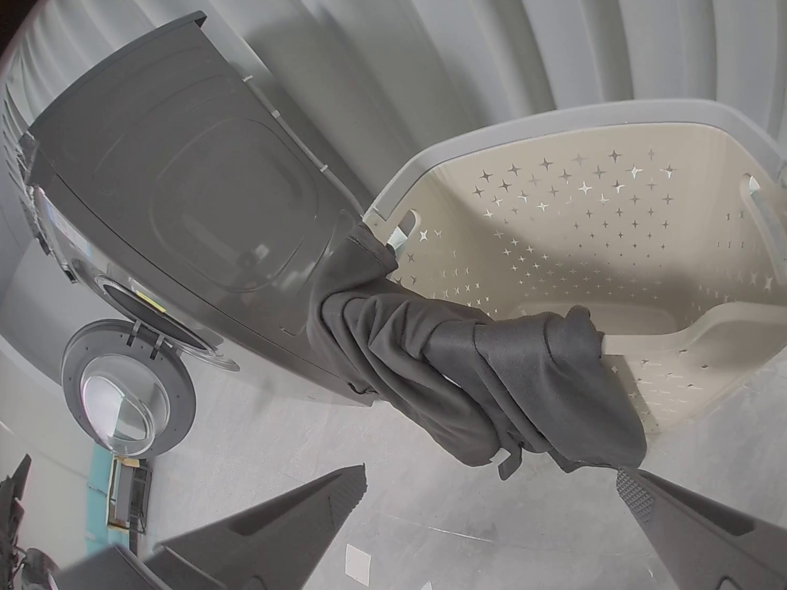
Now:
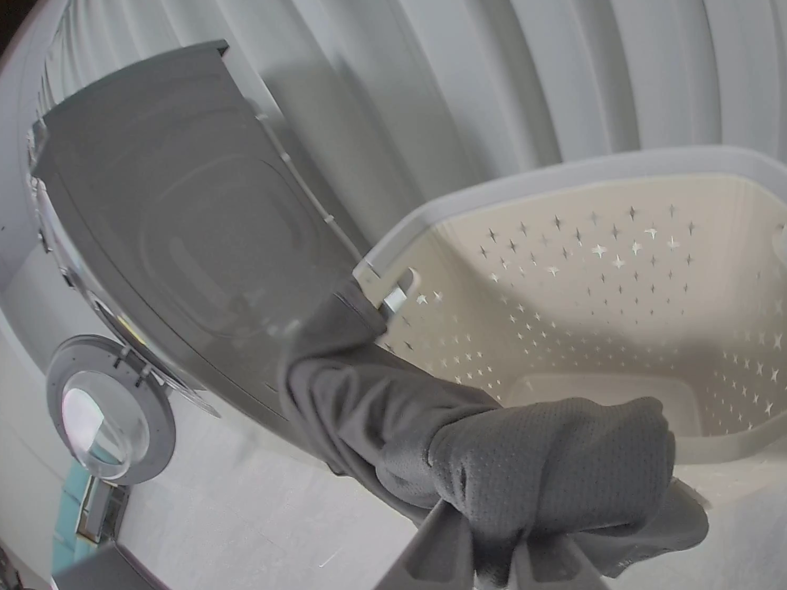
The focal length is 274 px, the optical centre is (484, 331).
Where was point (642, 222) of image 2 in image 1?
[623, 164]
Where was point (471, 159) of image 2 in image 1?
[464, 104]
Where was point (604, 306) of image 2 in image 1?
[590, 240]
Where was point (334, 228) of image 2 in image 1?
[330, 177]
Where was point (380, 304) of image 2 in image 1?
[387, 244]
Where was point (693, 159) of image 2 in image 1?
[670, 109]
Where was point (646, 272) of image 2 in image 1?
[628, 209]
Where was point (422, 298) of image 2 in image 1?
[423, 236]
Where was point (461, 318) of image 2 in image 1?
[460, 253]
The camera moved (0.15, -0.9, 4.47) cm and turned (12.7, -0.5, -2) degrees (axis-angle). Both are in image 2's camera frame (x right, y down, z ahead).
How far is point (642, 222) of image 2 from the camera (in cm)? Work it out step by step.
In image 1: (623, 164)
Lens distortion: too large to triangulate
Depth by eye ≈ 24.8 cm
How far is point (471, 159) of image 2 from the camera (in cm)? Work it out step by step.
In image 1: (464, 104)
Lens distortion: too large to triangulate
Depth by eye ≈ 59.4 cm
